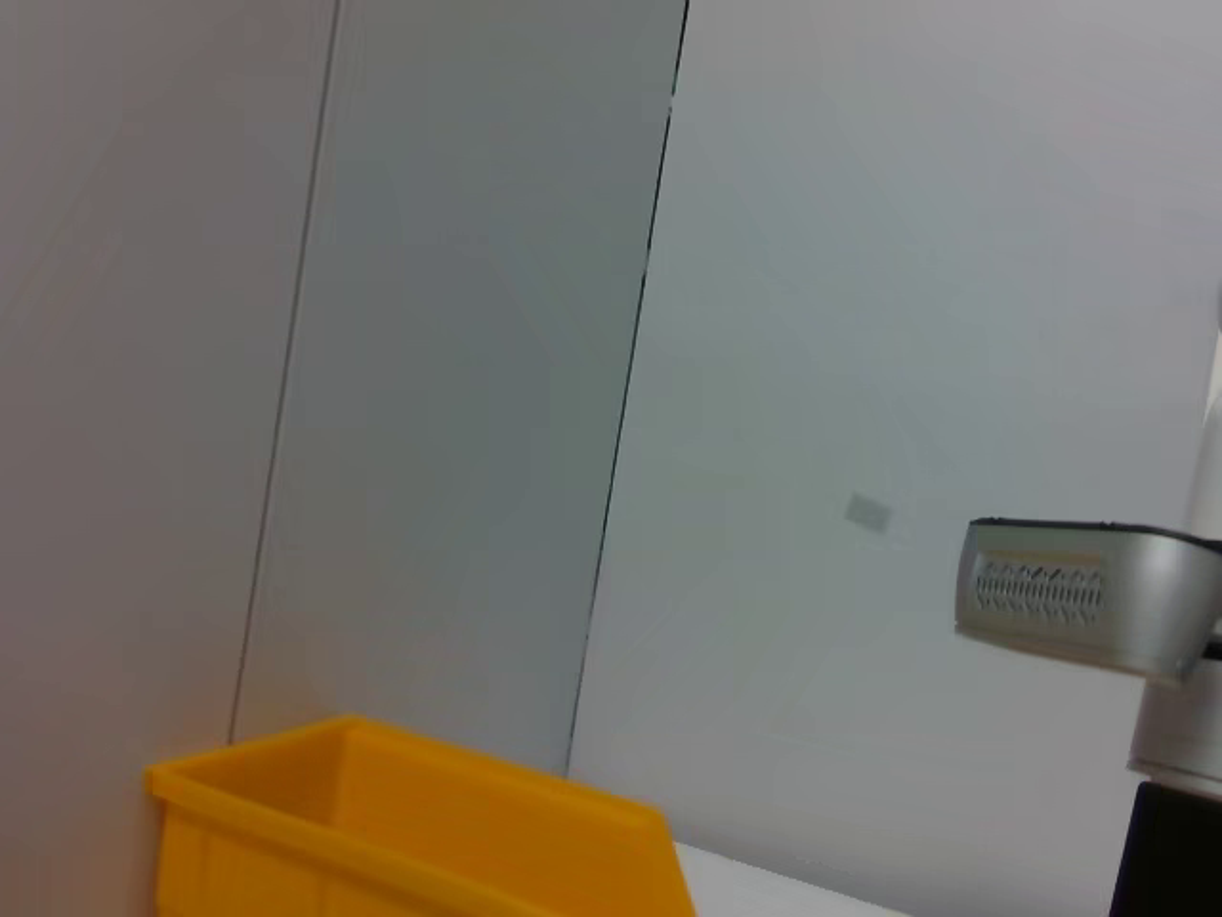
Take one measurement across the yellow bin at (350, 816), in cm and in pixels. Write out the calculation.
Real span: about 21.8 cm
Opposite edges: (165, 816), (661, 816)
Apparent span = 661 - 165 = 496 px
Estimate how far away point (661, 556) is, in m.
0.927
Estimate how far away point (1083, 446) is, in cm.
81.5
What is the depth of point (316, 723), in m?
0.606
